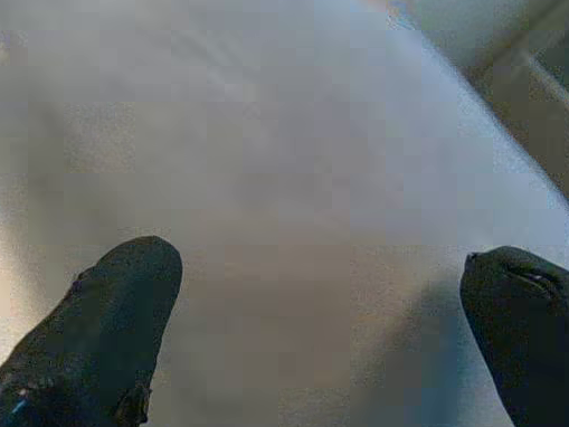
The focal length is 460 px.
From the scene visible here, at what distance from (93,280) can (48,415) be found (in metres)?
0.023

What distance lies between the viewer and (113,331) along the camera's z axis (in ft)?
0.222

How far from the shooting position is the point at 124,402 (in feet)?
0.224

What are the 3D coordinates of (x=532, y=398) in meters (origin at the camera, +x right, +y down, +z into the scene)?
(0.038, 0.029, 0.070)

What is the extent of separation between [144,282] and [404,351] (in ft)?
0.192

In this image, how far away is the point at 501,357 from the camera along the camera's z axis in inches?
3.05

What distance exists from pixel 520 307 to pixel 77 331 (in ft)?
0.252

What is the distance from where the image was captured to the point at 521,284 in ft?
0.248

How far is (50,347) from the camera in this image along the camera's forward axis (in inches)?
2.35

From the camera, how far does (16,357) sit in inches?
2.42

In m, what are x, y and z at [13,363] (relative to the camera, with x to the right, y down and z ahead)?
(-0.036, 0.020, 0.059)

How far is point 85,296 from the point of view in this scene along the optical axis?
0.069 meters

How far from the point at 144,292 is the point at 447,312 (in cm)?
6.3

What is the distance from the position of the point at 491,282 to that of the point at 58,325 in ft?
0.230

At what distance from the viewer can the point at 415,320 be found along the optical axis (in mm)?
104

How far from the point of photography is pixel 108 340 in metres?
0.066

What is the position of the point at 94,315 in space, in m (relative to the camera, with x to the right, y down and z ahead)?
(-0.028, 0.015, 0.066)
